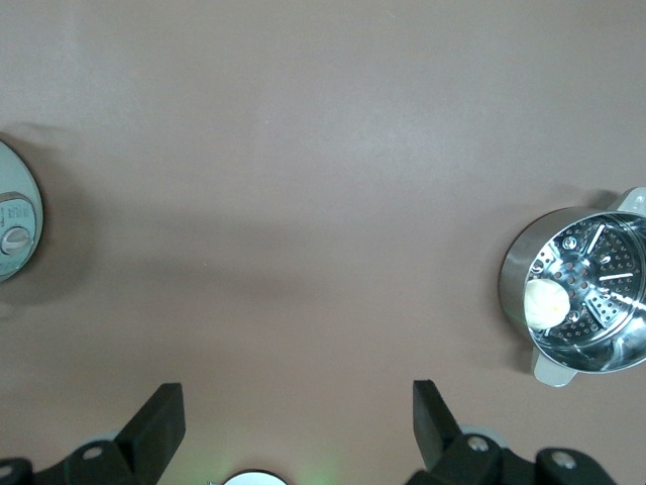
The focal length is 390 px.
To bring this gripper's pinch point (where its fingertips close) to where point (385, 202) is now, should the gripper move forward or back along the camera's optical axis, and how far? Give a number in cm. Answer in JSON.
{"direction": "forward", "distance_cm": 43.9}

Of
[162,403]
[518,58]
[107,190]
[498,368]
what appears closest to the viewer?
[162,403]

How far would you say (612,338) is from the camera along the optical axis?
2.035 feet

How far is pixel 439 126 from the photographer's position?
0.583 metres

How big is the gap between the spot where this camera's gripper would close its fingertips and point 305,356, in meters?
0.499

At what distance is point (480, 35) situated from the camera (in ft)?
1.840

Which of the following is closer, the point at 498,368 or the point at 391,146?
the point at 391,146

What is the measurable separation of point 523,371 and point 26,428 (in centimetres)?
85.4

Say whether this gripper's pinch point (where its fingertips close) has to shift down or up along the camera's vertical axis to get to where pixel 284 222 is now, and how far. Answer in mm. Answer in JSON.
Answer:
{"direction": "up", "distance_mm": 93}

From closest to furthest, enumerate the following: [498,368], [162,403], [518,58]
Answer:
[162,403] < [518,58] < [498,368]

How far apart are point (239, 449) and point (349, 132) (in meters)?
0.563

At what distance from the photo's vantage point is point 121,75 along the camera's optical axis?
0.574 meters

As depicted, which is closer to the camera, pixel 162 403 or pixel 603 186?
pixel 162 403

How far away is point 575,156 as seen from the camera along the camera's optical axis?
1.930 ft

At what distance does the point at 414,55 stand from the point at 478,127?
144mm

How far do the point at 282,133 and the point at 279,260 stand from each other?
19.4cm

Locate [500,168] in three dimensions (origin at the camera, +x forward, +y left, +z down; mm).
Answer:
(592, -266, -116)

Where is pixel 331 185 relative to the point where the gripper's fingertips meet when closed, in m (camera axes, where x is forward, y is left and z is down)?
(0.435, -0.020, -0.149)

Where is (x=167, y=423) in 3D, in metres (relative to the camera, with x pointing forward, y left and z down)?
(0.134, 0.055, 0.062)

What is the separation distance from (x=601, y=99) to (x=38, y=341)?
96.4 cm

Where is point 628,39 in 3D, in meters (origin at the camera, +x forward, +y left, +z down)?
(0.560, -0.437, -0.294)

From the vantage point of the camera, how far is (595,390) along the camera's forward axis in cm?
65.3

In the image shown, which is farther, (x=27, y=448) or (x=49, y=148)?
(x=27, y=448)

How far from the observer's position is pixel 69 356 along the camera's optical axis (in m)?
0.648

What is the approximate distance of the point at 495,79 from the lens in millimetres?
571

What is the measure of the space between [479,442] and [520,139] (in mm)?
583

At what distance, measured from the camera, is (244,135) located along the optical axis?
58.7cm
